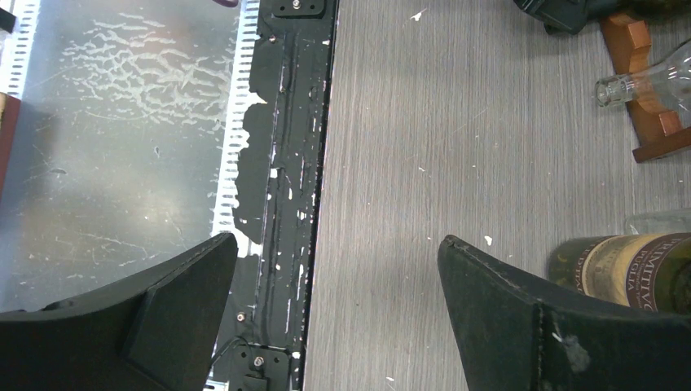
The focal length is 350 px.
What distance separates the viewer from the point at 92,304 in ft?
0.248

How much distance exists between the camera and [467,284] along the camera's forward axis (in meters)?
0.116

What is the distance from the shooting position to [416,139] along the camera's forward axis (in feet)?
1.344

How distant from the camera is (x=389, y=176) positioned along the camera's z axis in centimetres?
41.0

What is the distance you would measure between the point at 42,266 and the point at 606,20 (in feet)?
2.464

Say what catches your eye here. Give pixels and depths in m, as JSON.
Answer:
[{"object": "table", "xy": [456, 122], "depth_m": 0.404}, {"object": "labelled bottle", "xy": [627, 264], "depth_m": 0.231}]

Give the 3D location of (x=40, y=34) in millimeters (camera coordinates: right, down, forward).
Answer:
(-454, -249, 526)

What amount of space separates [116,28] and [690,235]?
2.182 ft

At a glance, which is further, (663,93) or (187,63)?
(187,63)

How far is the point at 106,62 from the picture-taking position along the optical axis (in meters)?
0.499

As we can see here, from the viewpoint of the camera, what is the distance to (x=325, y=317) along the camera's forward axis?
1.320 ft

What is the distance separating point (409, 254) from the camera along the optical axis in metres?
0.395

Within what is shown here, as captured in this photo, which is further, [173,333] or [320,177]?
[320,177]

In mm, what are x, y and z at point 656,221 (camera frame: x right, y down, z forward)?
(320, 23, 354)

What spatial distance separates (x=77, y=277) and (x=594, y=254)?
583mm

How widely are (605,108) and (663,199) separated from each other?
0.109 metres

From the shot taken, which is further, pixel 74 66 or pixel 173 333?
pixel 74 66

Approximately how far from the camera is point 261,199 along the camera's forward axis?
0.431m
